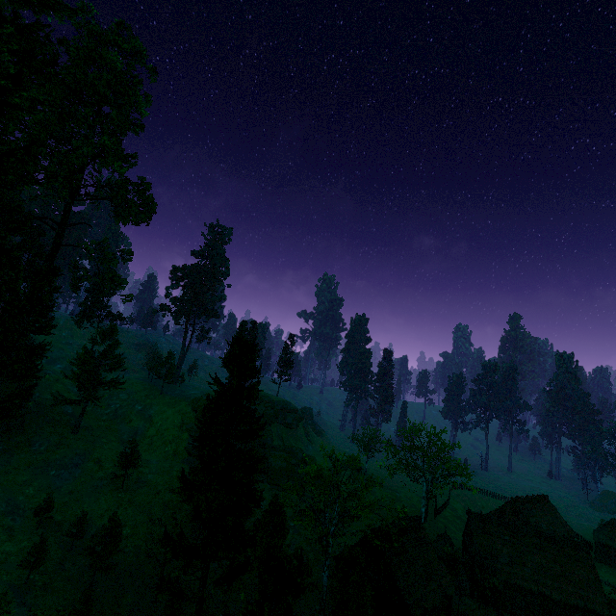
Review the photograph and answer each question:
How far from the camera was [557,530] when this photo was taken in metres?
52.7

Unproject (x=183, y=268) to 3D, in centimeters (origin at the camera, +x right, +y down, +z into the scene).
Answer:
(-3010, -965, 7438)

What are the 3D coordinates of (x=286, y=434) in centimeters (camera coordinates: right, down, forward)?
(-477, 2787, 6781)

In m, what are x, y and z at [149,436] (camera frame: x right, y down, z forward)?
(-26.83, 21.77, 52.19)

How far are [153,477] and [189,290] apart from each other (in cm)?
4683

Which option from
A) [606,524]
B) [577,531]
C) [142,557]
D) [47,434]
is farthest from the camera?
[577,531]

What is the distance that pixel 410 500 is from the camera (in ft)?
200

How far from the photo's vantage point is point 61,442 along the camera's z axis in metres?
42.9

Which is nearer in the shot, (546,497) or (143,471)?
(143,471)

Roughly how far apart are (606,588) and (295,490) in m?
50.7

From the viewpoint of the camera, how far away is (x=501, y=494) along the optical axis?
7925cm

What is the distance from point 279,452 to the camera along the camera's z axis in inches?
2239

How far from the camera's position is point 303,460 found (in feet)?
201

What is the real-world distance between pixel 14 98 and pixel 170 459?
50520 mm

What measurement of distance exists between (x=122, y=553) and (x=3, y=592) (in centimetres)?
986

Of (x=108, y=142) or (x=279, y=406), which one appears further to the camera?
(x=279, y=406)

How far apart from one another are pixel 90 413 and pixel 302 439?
41930 mm

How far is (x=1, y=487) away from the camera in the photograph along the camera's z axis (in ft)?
111

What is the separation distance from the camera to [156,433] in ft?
173

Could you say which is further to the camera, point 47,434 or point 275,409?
point 275,409

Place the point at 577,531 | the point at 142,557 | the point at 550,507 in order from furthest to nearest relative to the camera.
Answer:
the point at 577,531 → the point at 550,507 → the point at 142,557

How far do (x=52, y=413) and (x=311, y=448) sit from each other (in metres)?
48.8

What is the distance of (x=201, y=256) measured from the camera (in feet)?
260
